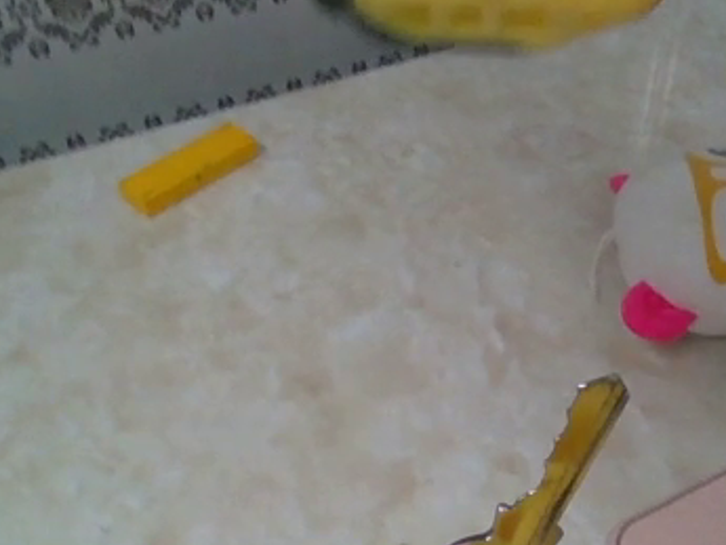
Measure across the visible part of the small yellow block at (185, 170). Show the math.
Physical size ≈ 9.4 cm
Opposite edges: (128, 203), (249, 135)
Size in the image = sqrt((249 - 128)^2 + (203 - 135)^2) = 139 px
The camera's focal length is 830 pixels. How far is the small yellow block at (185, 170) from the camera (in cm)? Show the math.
Depth = focal length * physical size / size in the image = 830 * 9.4 / 139 = 56.1 cm
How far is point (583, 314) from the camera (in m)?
0.48
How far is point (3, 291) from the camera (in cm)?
48.1
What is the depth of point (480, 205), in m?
0.54
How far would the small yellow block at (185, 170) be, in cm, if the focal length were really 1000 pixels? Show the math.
Depth = focal length * physical size / size in the image = 1000 * 9.4 / 139 = 67.6 cm
